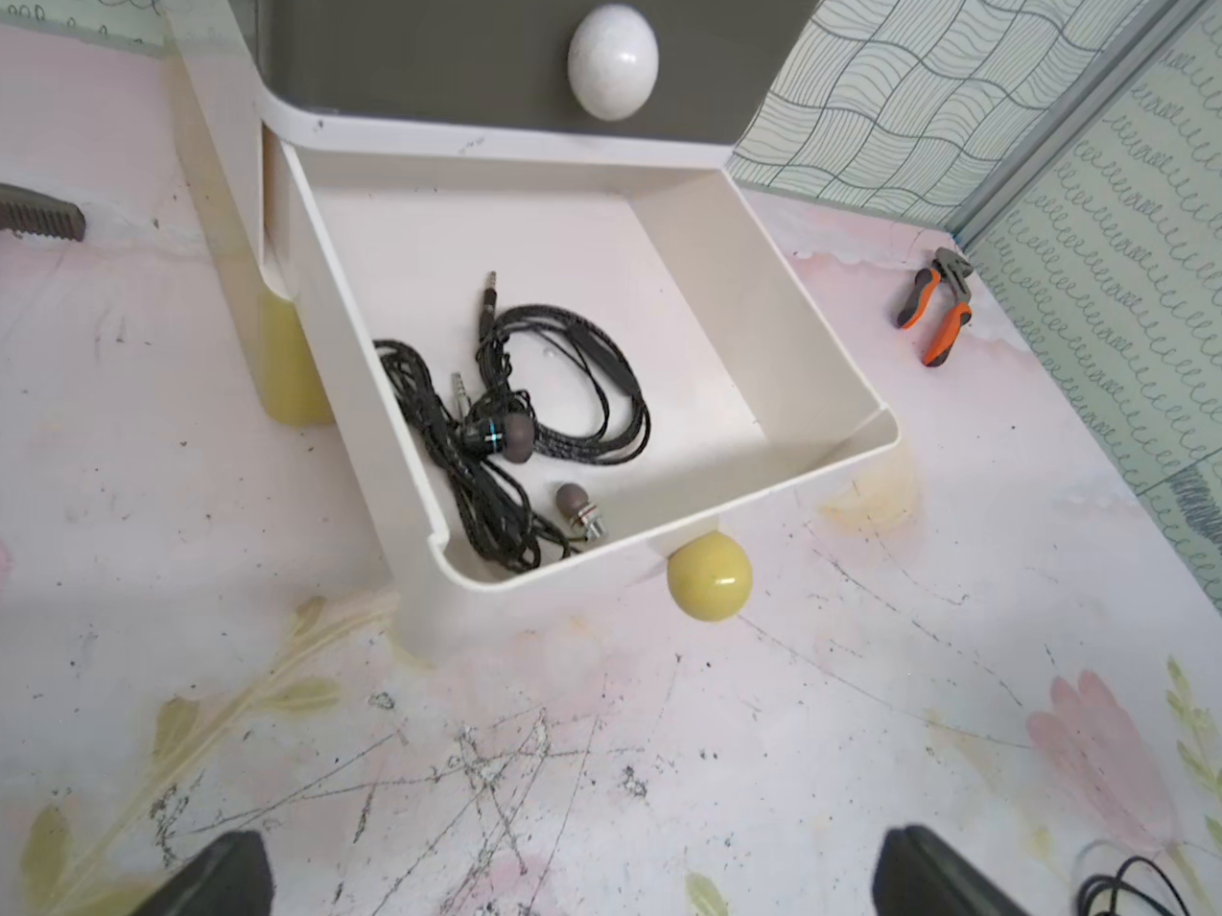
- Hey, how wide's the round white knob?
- 0.028 metres.
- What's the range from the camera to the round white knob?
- 0.196 metres.
